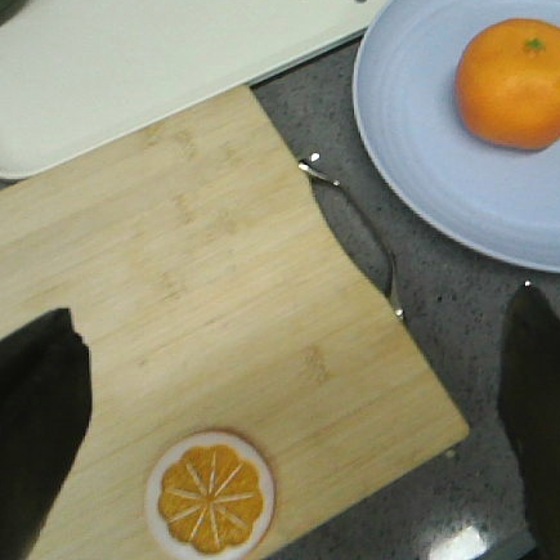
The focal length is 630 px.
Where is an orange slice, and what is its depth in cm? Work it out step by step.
Location: (210, 494)
Edge pixels: (147, 495), (273, 495)
Apparent size = 273 - 147 = 126 px
Physical size ~ 5.7 cm
Distance from the camera = focal length * physical size / apparent size = 630 * 5.7 / 126 = 28.5 cm
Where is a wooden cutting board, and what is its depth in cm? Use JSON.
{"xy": [213, 292], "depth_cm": 33.1}
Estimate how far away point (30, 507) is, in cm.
8.5
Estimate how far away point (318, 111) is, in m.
0.398
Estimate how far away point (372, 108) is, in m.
0.378
